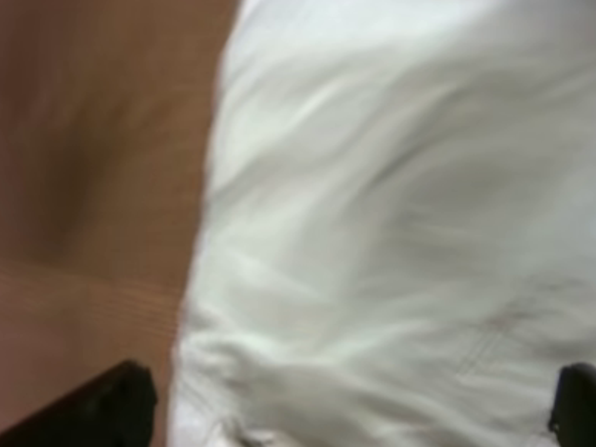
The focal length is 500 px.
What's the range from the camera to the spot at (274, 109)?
26.5 centimeters, roughly.
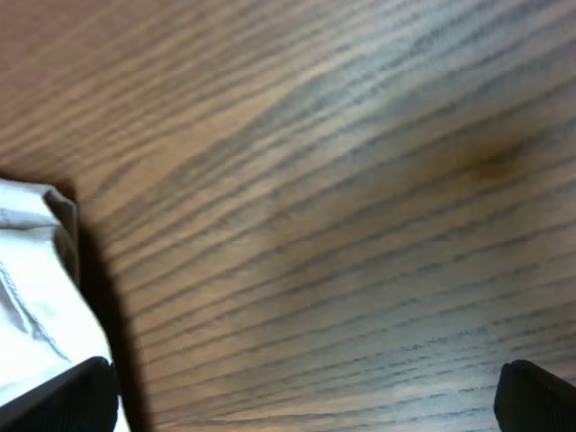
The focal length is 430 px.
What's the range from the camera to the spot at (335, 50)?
14.5 centimeters, roughly.
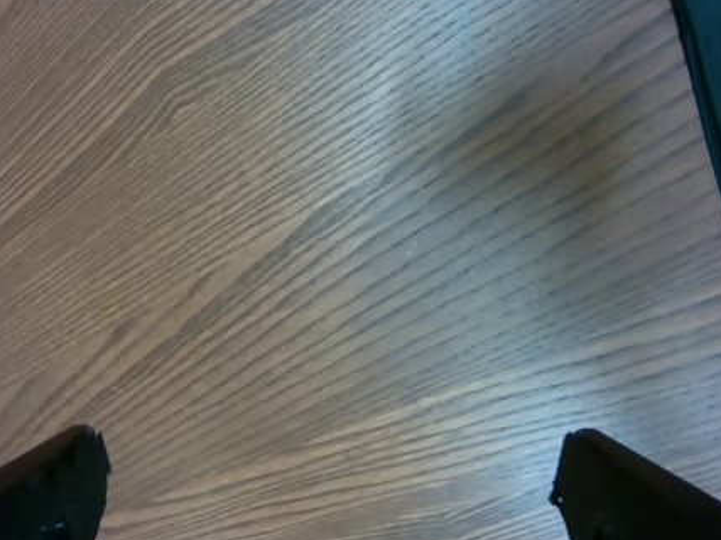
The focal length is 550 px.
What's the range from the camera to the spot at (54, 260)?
33.5 centimeters, roughly.
